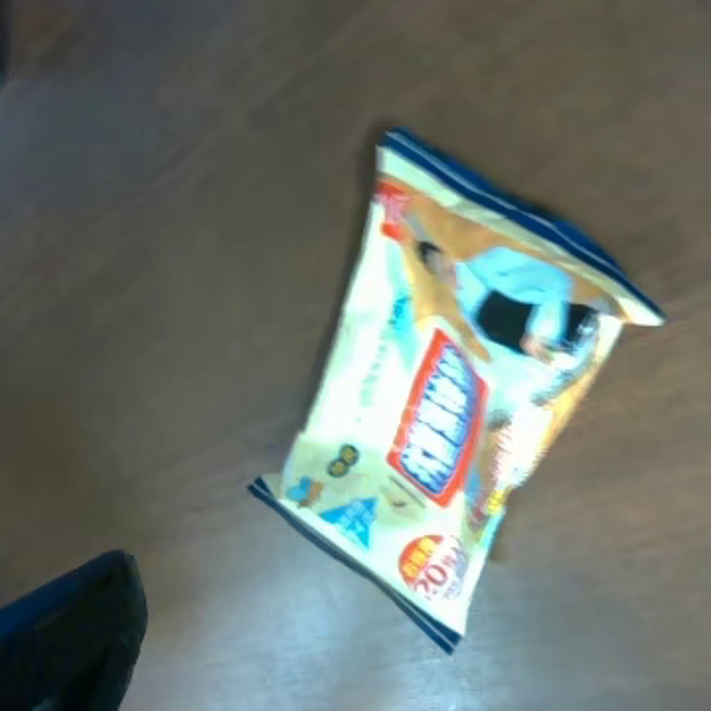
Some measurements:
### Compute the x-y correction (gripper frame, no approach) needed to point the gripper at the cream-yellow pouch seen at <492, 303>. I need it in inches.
Shift 1 inch to the right and 1 inch down.

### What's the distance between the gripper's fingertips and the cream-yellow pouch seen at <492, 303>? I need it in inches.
About 7 inches straight-line.

